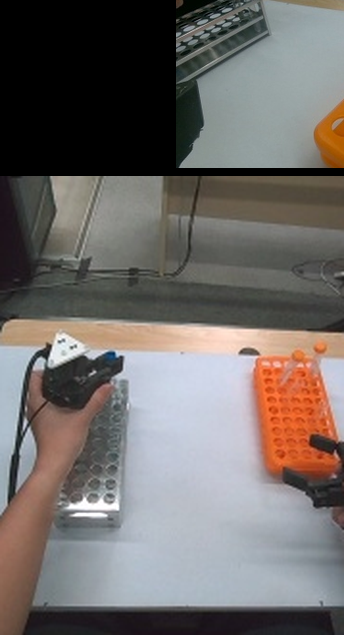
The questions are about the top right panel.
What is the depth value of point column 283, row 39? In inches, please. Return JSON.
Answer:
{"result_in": 14.5}
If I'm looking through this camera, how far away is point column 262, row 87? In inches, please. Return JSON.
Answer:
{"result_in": 11.0}
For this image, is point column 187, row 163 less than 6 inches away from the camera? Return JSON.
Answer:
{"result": false}
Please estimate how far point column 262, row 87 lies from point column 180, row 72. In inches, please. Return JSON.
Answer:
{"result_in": 5.5}
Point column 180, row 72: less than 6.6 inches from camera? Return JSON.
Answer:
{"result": false}
